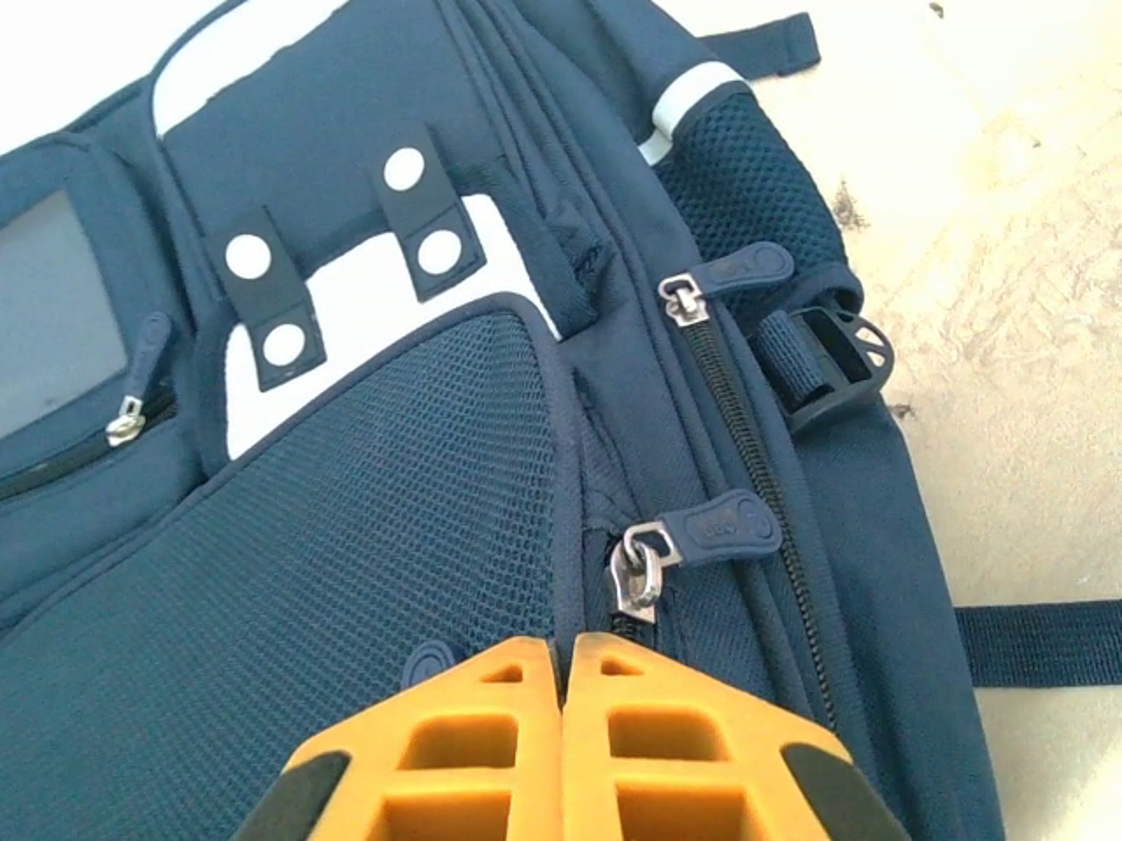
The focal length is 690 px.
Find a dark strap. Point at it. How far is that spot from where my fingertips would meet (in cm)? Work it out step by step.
Where the fingertips would meet: pixel (569, 675), depth ≈ 9.3 cm
Dark strap: pixel (1029, 647), depth ≈ 19.8 cm
Ahead = object depth - fingertip depth = 19.8 - 9.3 = 10.5 cm
Right of the fingertips ≈ 13.7 cm
Down from the fingertips ≈ 3.2 cm
Total distance = √(ahead² + right² + down²) = √(10.5² + 13.7² + 3.2²) = 17.6 cm
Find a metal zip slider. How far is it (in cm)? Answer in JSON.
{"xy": [149, 367], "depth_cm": 23.9}
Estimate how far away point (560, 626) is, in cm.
10.0
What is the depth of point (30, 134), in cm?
34.9
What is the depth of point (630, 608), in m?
0.109
